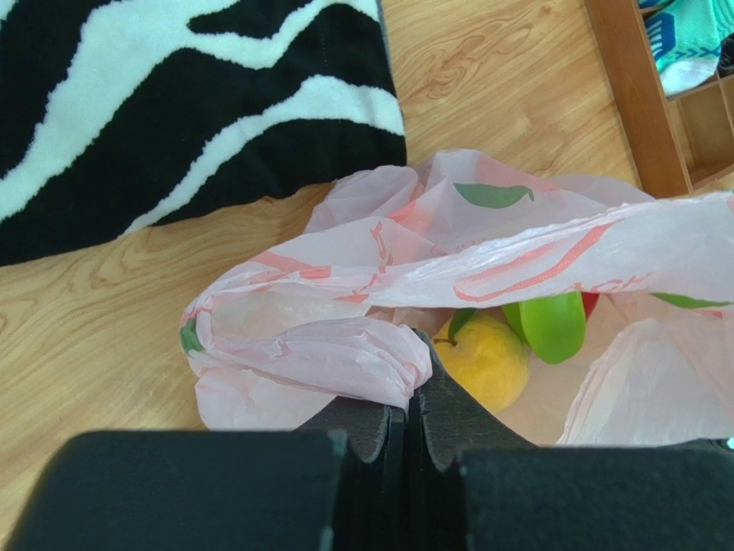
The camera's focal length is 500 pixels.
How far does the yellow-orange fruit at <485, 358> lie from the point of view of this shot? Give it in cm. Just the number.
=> 34.4
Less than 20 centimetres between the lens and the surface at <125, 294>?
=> Nope
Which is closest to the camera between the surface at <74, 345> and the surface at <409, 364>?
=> surface at <409, 364>
